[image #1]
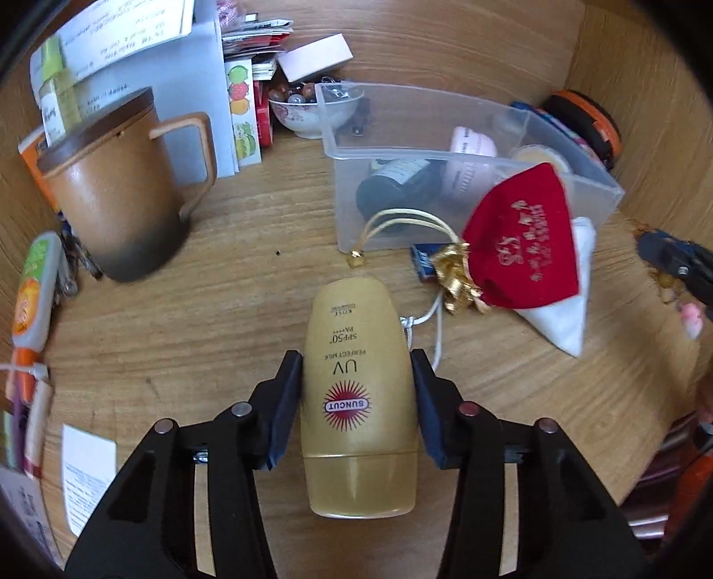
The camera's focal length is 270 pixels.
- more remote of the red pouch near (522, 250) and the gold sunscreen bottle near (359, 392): the red pouch
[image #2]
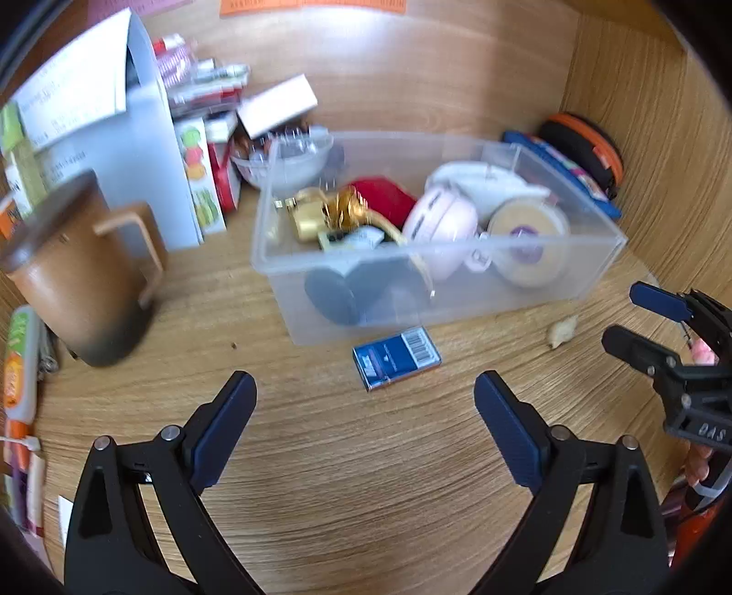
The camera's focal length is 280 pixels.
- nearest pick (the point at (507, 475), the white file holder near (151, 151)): the point at (507, 475)
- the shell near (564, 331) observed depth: 17.3 cm
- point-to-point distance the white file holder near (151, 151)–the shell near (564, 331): 34.8 cm
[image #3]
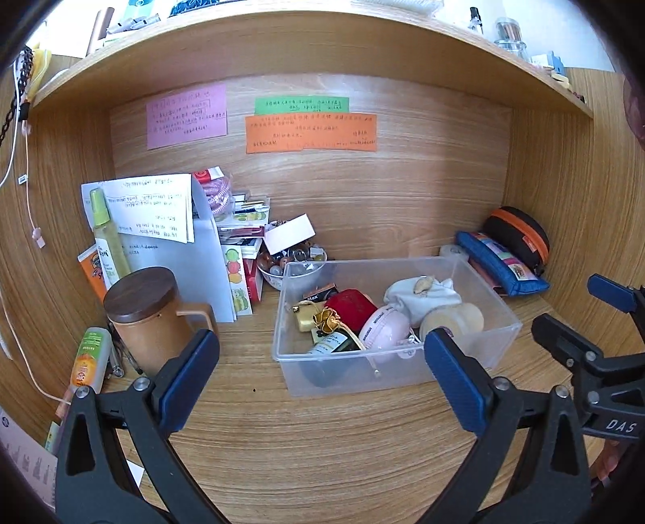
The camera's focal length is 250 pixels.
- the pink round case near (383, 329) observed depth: 23.8 cm
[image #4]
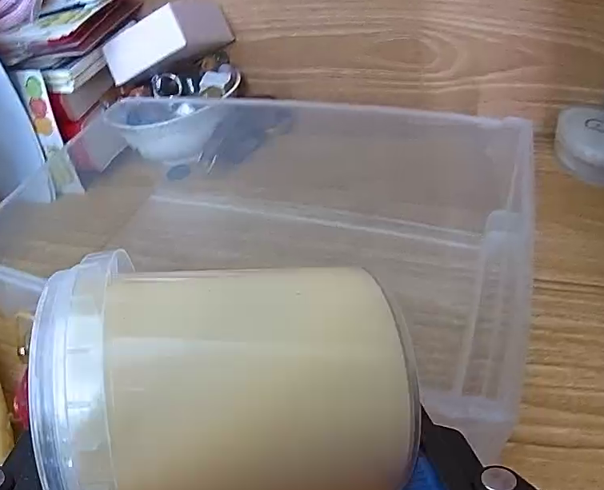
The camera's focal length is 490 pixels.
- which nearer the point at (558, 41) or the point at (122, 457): the point at (122, 457)
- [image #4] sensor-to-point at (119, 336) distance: 7.7 cm
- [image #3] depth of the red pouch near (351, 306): 28.7 cm
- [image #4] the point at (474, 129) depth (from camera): 23.7 cm
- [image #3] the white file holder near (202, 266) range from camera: 29.5 cm
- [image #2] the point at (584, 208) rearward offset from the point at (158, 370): 4.0 cm
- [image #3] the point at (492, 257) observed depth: 36.4 cm
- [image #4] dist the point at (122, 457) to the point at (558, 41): 36.8 cm
